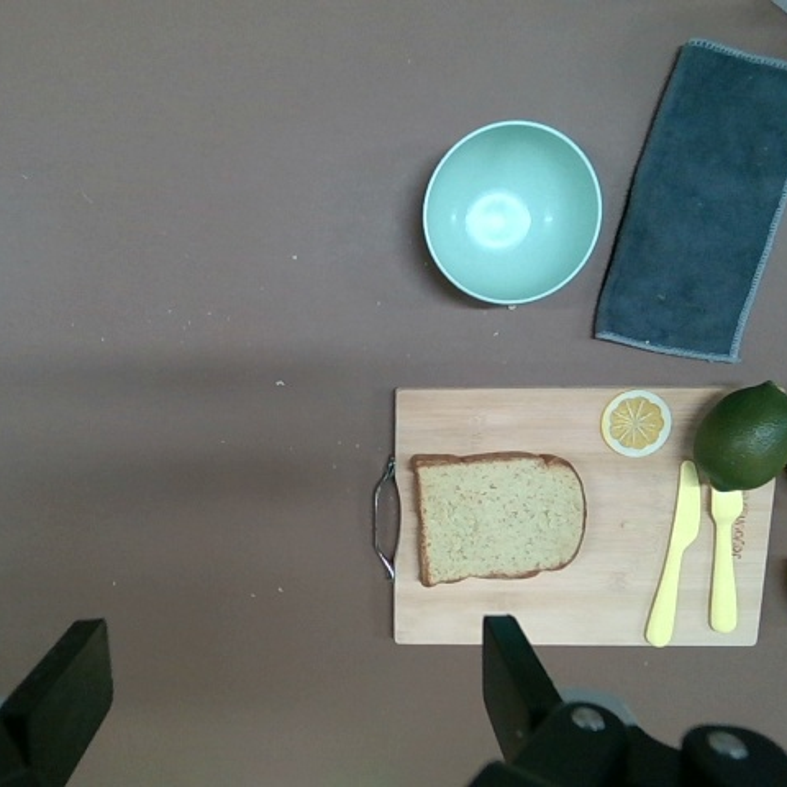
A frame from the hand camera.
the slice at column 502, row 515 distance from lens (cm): 53.9
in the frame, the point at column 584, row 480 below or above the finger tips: above
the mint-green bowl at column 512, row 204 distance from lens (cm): 51.2
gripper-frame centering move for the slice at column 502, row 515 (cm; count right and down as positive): (15.3, 8.5)
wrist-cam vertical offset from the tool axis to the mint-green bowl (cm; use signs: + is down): -17.3
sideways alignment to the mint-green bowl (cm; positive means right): 15.4
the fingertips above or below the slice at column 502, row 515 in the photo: below
